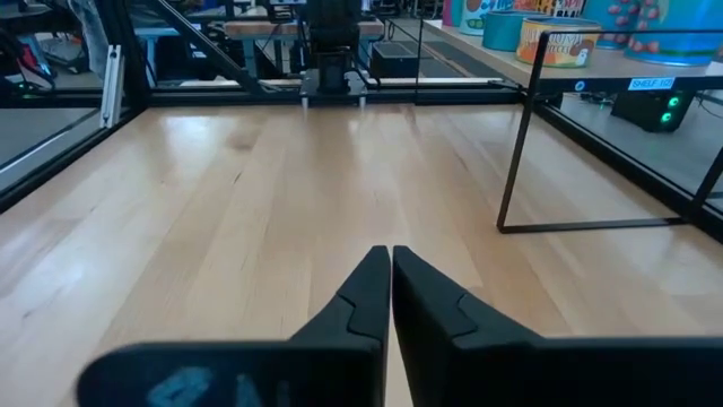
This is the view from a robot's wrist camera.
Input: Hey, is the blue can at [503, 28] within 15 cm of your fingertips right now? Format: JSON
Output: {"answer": false}
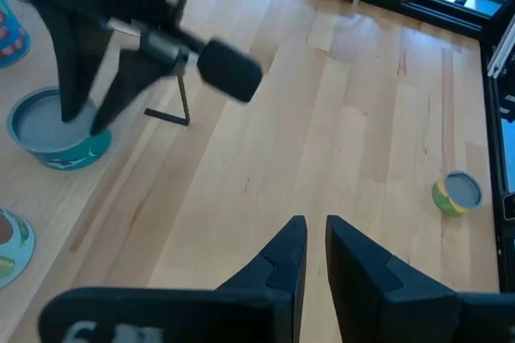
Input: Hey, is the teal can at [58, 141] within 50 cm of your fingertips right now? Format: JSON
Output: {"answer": true}
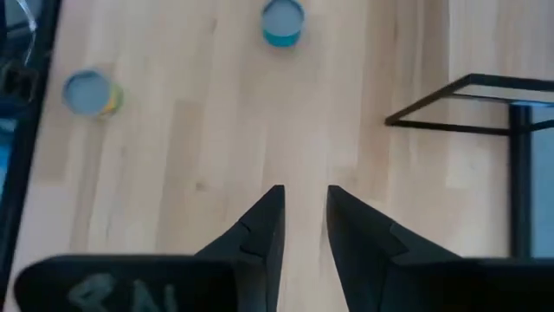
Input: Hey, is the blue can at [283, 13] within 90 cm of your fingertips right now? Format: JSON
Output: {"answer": true}
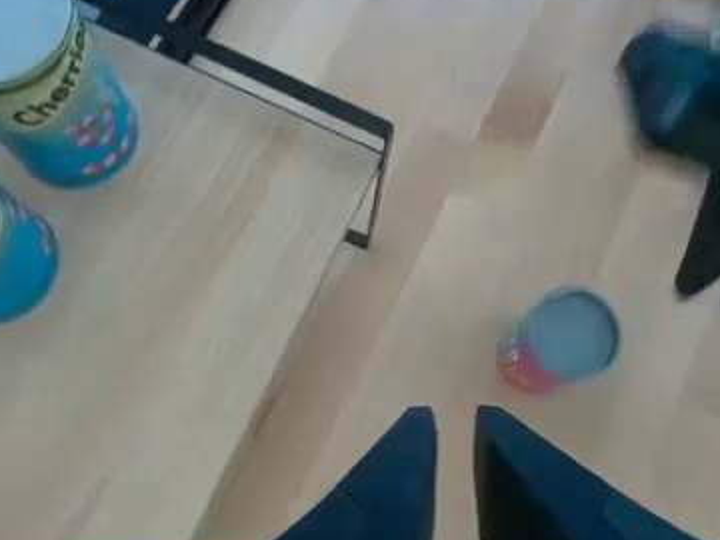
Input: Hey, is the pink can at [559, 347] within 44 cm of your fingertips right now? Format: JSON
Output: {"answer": true}
